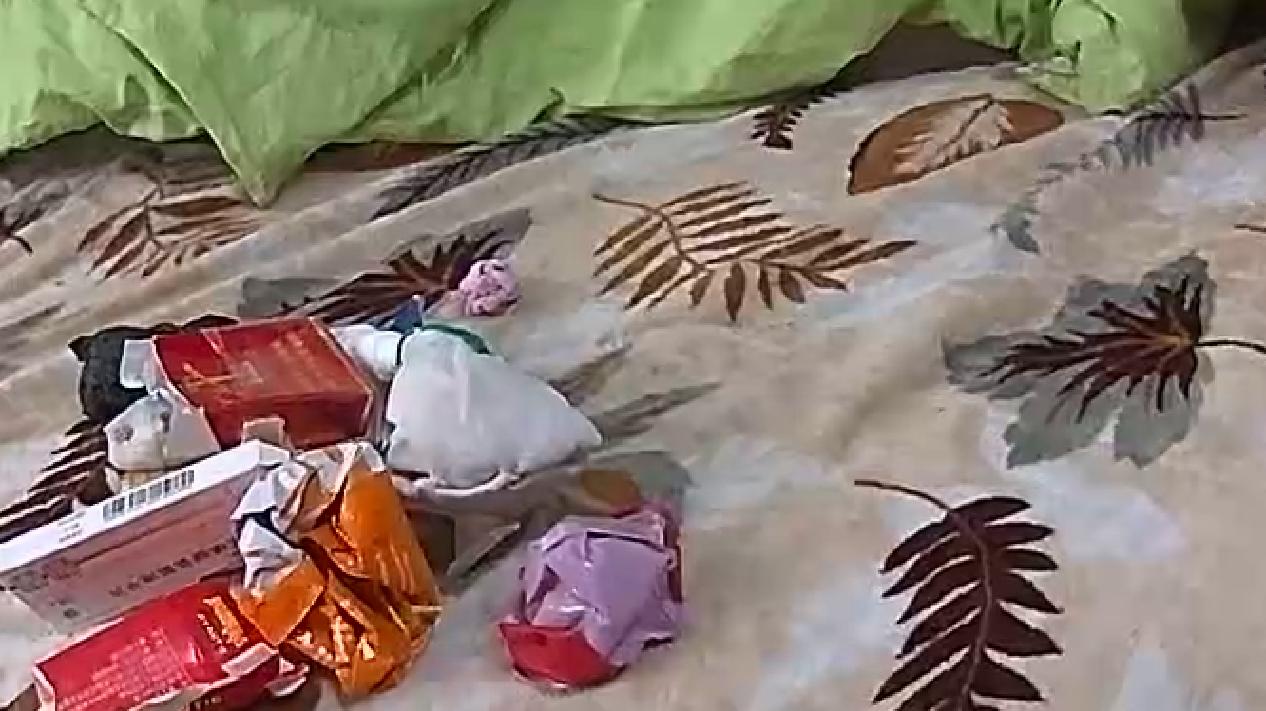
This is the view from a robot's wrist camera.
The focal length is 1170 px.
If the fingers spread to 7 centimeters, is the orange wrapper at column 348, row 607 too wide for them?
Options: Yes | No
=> No
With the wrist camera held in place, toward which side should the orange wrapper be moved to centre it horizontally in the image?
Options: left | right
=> right
